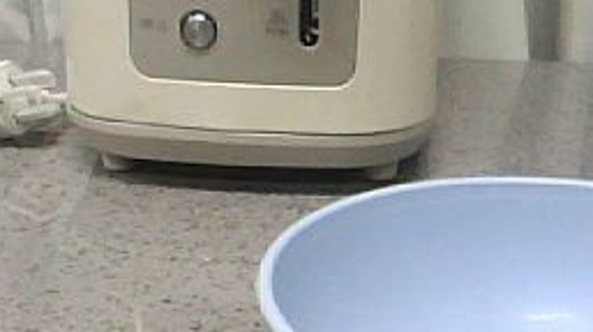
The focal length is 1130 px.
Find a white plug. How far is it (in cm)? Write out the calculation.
Location: (3, 97)
Edge pixels: (8, 61), (8, 134)
Apparent size = 134 − 61 = 73 px
Real size ≈ 3.3 cm
Depth = focal length × real size / apparent size = 1130 × 3.3 / 73 = 51.1 cm
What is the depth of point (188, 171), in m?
0.465
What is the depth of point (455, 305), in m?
0.292
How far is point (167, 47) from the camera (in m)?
0.417
